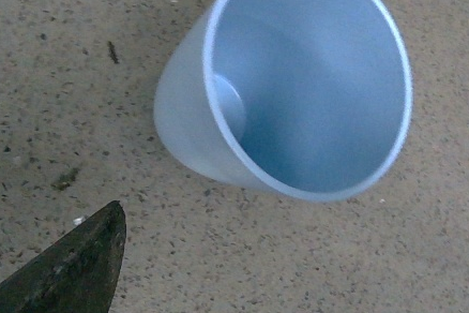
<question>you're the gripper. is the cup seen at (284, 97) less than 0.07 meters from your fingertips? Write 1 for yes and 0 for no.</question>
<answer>0</answer>
